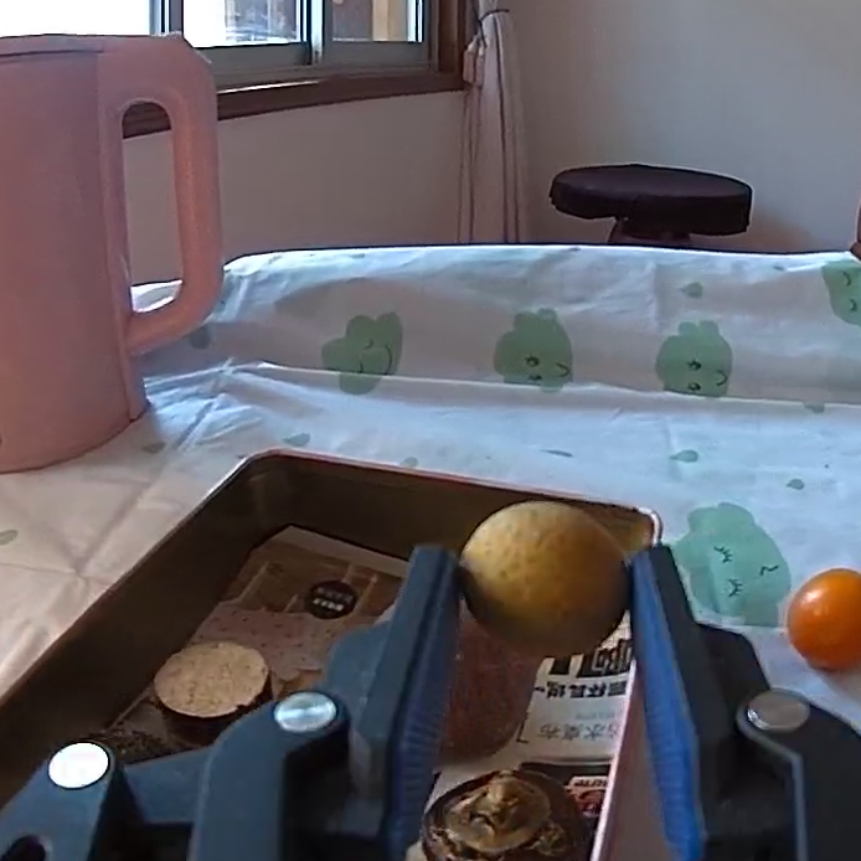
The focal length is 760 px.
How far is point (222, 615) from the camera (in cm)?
24.2
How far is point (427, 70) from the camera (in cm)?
215.3
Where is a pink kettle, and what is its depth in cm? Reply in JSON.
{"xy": [29, 331], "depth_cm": 30.9}
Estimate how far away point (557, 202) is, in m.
2.157
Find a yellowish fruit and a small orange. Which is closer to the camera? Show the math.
Yellowish fruit: at (539, 567), depth ≈ 11.3 cm
Small orange: at (835, 623), depth ≈ 22.2 cm
Depths: 11.3 < 22.2
Answer: yellowish fruit
